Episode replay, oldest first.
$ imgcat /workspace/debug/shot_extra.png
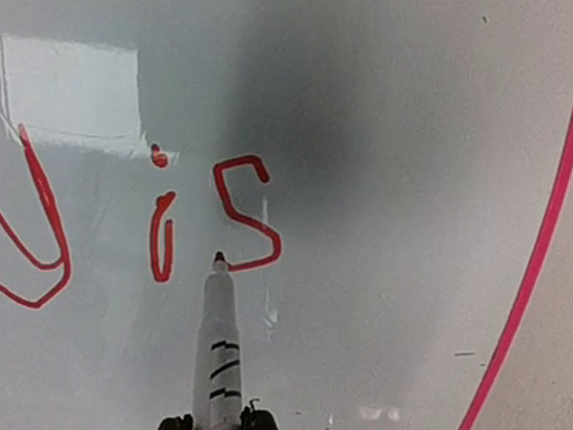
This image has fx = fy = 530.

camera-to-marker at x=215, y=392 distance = 10.1 centimetres
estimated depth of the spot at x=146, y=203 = 16.4 centimetres
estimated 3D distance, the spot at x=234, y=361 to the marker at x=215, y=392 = 1.1 centimetres
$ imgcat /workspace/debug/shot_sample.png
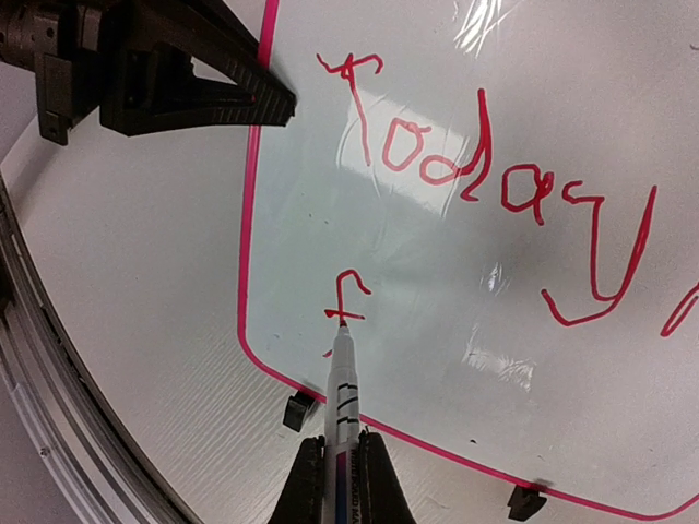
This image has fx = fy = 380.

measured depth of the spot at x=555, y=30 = 10.1 centimetres
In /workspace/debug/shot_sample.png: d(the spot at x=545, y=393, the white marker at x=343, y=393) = 11.9 centimetres
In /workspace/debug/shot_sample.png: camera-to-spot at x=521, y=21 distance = 10.5 centimetres
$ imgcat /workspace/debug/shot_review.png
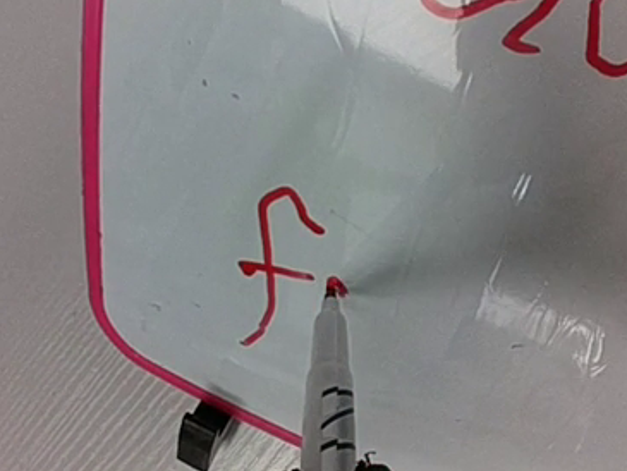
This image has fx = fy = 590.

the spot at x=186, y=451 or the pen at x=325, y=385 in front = the pen at x=325, y=385
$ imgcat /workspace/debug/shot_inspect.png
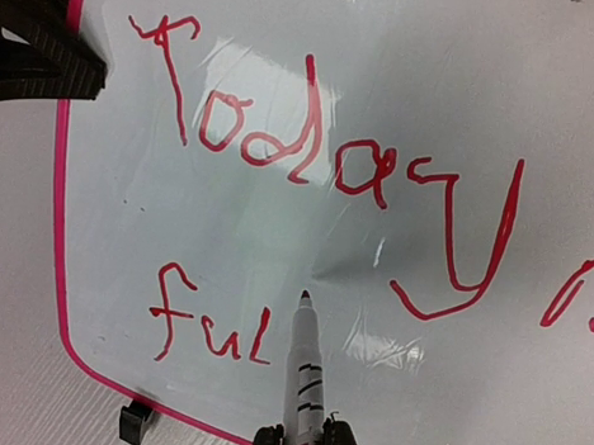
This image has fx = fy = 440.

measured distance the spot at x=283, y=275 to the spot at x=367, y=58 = 8.6 centimetres
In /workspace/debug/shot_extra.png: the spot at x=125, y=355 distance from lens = 19.2 centimetres
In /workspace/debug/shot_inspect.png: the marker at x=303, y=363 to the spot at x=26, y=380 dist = 24.1 centimetres
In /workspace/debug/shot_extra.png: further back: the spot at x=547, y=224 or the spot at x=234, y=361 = the spot at x=547, y=224
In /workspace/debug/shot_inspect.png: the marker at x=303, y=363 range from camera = 11.5 centimetres
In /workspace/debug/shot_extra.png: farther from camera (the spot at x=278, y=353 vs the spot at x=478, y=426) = the spot at x=478, y=426
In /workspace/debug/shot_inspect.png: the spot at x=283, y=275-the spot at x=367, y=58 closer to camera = the spot at x=367, y=58
